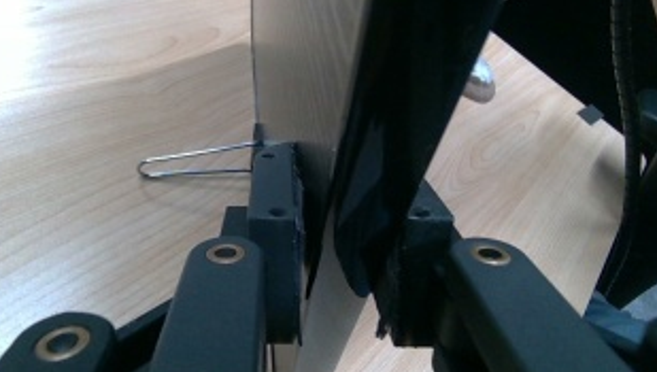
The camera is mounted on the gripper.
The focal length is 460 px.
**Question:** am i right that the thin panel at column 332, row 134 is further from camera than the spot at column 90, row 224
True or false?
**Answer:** False.

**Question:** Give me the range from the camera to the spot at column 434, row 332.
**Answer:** Around 8 centimetres.

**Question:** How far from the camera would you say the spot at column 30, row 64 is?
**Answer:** The camera is 27 centimetres from the spot at column 30, row 64.

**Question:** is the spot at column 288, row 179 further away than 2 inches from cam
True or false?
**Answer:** True.

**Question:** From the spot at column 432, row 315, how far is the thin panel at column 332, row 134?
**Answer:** ~4 centimetres

